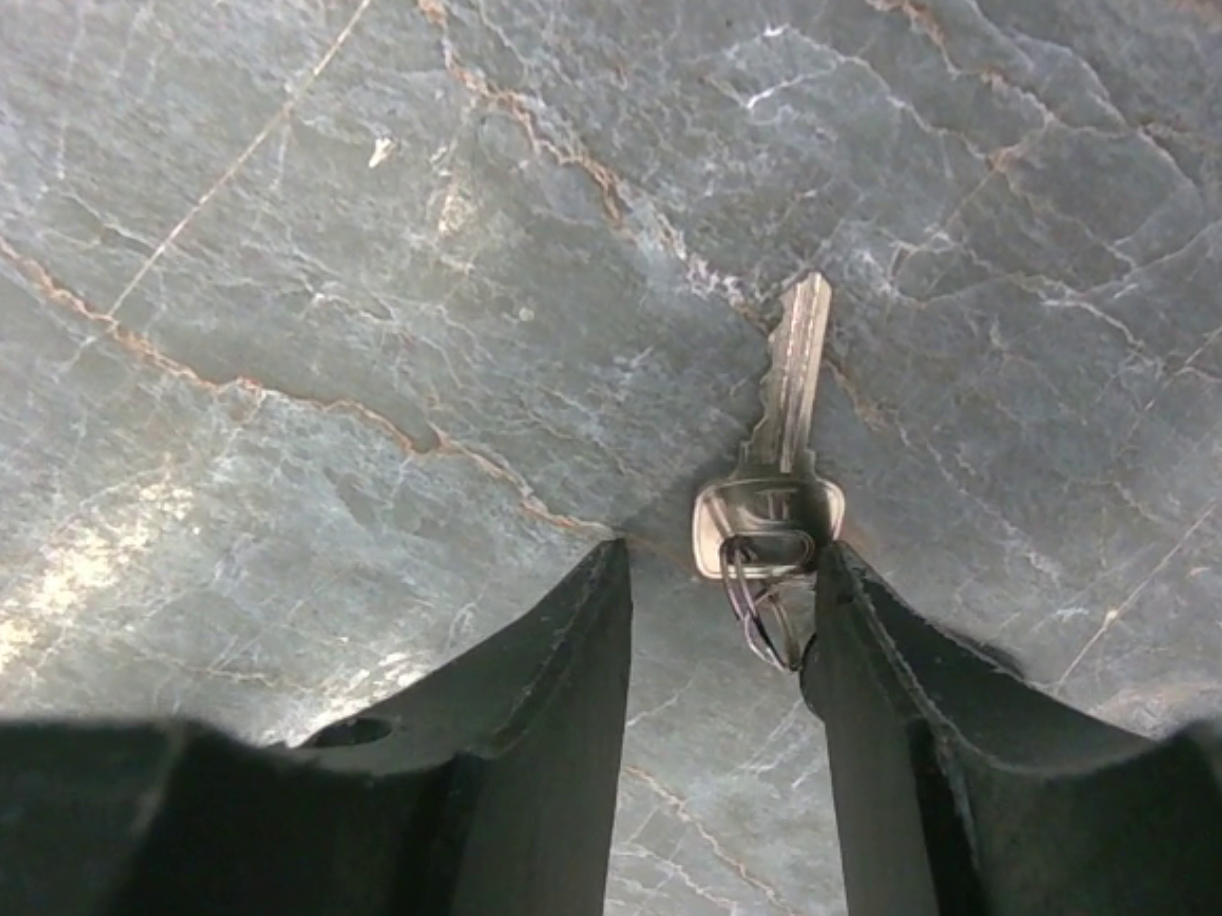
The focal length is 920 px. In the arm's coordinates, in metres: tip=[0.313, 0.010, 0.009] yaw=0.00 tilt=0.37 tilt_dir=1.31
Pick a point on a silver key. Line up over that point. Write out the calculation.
Silver key: at (771, 505)
Going straight down, the gripper lands at: (722, 557)
Offset right in the image ≈ 0.008 m
Offset up in the image ≈ 0.010 m
Image right, in the arm's axes = (cos(yaw), sin(yaw)) = (cos(0.00), sin(0.00)) = (1.000, 0.000)
Image up, in the arm's axes = (-sin(yaw), cos(yaw)) = (0.000, 1.000)
Move = offset right × image right + offset up × image up = 0.008 × (1.000, 0.000) + 0.010 × (0.000, 1.000) = (0.008, 0.010) m
Target = tip + move = (0.313, 0.010) + (0.008, 0.010) = (0.321, 0.020) m
Length of the move = √(0.008² + 0.010²) = 0.013 m
Lined up already (within 0.02 m)? 0.013 < 0.02, so yes
